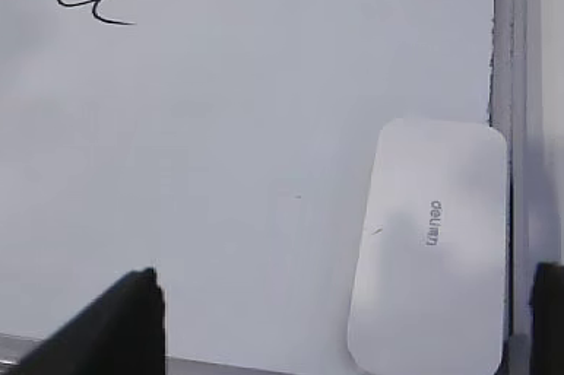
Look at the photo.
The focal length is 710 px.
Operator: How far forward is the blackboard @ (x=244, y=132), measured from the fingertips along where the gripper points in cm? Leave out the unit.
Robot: 26.1
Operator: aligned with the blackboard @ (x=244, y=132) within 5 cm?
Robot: no
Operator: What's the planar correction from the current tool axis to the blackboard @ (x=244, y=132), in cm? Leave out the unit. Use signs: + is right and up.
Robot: (-4.9, -7.3)
